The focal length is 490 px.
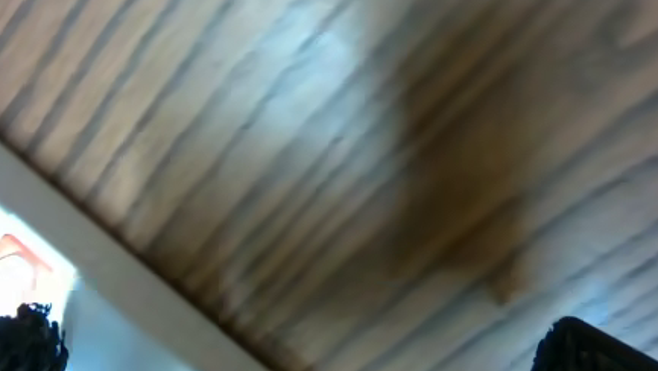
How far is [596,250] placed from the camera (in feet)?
0.36

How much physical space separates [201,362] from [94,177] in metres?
0.05

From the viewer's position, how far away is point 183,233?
0.397 ft

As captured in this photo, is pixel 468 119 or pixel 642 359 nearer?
pixel 642 359

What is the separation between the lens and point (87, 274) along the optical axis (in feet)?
0.36

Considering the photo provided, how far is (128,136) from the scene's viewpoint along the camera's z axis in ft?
0.38

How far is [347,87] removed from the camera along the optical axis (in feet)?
0.35

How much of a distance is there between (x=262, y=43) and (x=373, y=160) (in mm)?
36

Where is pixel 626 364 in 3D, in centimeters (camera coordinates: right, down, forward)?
(4.5, 2.7, 7.7)

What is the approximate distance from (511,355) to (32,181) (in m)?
0.12

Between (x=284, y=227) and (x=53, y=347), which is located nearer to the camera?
(x=53, y=347)

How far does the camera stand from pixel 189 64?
0.362ft

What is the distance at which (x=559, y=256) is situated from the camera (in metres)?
0.11

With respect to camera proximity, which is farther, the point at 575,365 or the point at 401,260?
the point at 401,260

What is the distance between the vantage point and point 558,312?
0.375 feet

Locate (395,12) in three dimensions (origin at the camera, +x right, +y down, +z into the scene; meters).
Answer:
(0.014, -0.036, 0.102)

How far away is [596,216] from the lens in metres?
0.11

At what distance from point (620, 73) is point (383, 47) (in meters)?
0.05

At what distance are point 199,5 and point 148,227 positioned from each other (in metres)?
0.06

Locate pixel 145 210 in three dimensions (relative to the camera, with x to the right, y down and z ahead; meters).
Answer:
(-0.046, 0.006, 0.121)

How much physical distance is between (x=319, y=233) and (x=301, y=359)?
0.03 m
